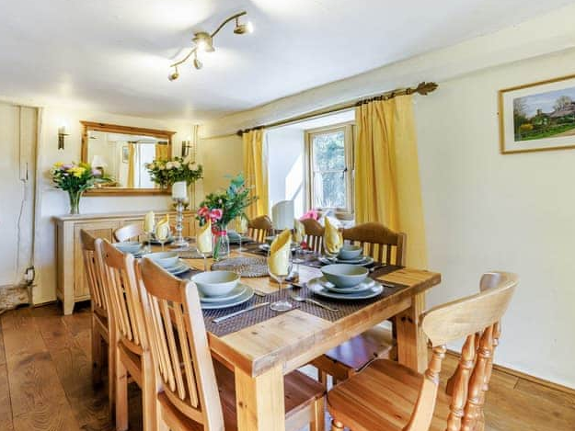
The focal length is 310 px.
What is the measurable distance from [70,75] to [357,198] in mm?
2516

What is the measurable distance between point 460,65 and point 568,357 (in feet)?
6.18

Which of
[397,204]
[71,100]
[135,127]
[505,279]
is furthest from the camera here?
[135,127]

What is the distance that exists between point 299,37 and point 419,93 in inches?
37.5

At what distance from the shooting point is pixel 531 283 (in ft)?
6.19

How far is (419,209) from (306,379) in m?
1.53

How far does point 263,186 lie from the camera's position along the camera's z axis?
343cm

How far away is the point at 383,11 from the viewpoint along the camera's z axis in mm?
1657

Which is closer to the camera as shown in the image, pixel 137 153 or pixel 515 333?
pixel 515 333

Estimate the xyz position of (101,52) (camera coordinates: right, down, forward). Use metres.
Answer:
(-1.25, -1.10, 2.05)

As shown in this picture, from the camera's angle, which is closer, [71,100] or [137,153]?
[71,100]

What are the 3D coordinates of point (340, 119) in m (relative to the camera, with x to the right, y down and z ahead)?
(0.56, -1.01, 3.21)

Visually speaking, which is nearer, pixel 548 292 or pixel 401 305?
pixel 401 305

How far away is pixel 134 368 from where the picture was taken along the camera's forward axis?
132cm

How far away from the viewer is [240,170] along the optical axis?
3.80 metres

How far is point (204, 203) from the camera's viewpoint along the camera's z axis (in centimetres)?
171

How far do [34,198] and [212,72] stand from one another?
235 cm

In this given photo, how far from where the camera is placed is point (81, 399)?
1765mm

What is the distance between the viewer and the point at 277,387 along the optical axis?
841mm

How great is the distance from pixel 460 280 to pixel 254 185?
2.20 meters

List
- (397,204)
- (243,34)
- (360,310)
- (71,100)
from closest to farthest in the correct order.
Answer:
(360,310), (243,34), (397,204), (71,100)

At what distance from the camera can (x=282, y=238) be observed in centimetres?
119

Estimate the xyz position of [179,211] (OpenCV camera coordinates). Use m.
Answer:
(-0.78, -0.03, 2.21)
